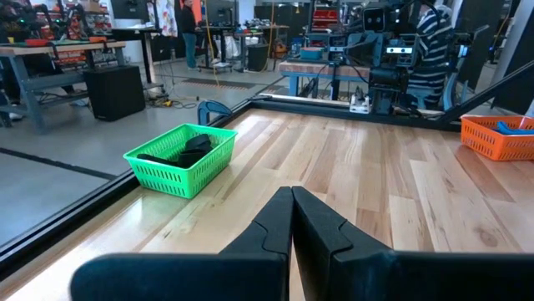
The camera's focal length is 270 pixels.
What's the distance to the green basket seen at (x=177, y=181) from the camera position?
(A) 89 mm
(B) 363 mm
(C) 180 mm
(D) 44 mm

B

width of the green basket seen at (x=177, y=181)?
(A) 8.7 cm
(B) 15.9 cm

B

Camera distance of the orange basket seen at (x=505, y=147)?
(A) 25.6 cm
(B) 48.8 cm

B

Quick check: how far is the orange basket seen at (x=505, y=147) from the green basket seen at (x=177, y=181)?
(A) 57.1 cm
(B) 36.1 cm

A

